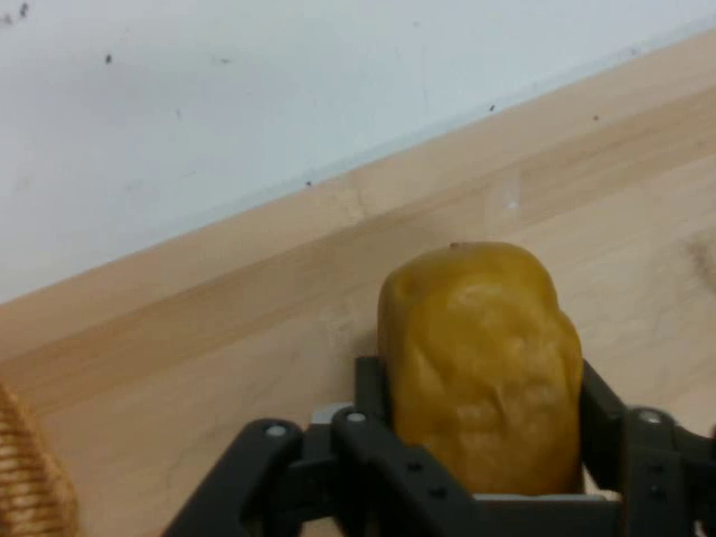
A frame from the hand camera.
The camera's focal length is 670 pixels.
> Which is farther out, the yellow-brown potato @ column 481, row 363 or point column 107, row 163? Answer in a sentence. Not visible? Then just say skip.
When the yellow-brown potato @ column 481, row 363 and point column 107, row 163 are compared by camera distance, the farther is point column 107, row 163.
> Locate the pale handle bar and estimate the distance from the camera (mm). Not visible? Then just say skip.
skip
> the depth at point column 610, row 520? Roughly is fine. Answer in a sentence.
Measured from the camera, point column 610, row 520 is 106 mm away.
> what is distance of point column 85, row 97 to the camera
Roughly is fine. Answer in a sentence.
Point column 85, row 97 is at a depth of 265 mm.
